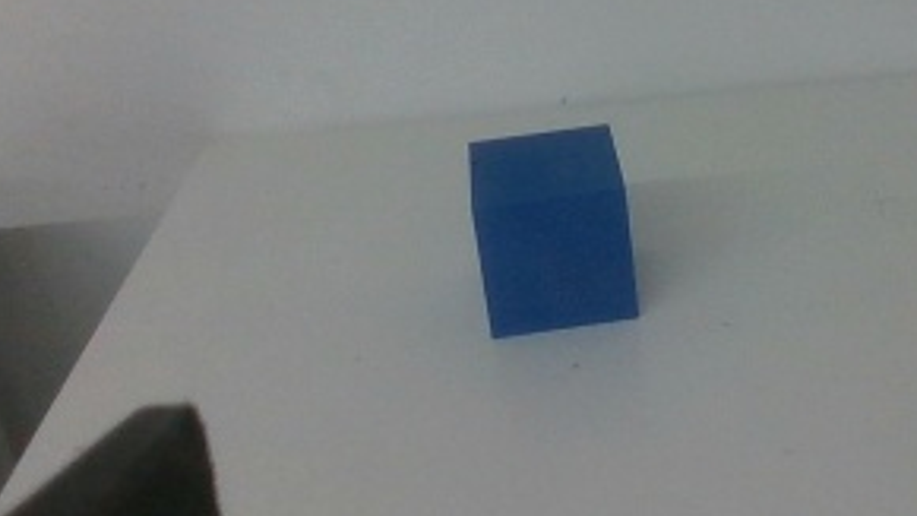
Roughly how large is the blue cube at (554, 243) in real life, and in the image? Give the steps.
Actual size: about 7.0 cm
Edges: (539, 133), (566, 324)
Size in the image = sqrt((566 - 539)^2 + (324 - 133)^2) = 193 px
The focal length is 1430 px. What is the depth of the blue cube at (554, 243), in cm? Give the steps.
Depth = focal length * actual size / size in the image = 1430 * 7.0 / 193 = 51.9 cm
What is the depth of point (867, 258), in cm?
51.6
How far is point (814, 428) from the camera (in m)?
0.429
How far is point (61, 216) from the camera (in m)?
0.696
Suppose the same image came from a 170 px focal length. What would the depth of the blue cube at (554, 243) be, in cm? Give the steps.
Depth = focal length * actual size / size in the image = 170 * 7.0 / 193 = 6.2 cm
